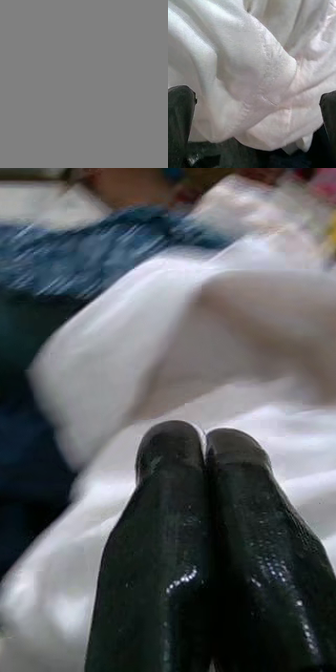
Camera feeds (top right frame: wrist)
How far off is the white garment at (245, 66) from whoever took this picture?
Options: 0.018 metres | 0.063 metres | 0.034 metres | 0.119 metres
0.119 metres
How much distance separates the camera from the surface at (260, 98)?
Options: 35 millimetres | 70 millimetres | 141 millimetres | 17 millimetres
141 millimetres
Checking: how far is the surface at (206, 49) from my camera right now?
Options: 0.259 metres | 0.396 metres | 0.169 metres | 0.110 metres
0.110 metres
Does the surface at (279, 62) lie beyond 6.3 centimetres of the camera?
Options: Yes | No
Yes
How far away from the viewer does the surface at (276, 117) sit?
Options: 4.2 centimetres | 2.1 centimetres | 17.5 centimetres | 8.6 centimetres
17.5 centimetres
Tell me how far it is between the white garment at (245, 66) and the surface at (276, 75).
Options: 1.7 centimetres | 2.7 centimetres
2.7 centimetres
